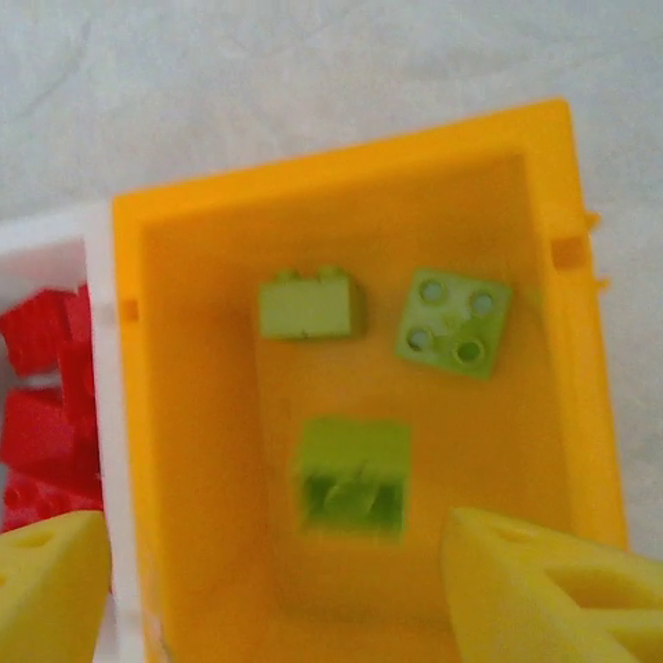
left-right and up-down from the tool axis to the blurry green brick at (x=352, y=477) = right by 2.6 centimeters and down by 4.5 centimeters
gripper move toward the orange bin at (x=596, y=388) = right by 6.9 centimeters, up by 1.1 centimeters and forward by 3.0 centimeters
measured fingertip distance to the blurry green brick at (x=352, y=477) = 8.5 centimeters
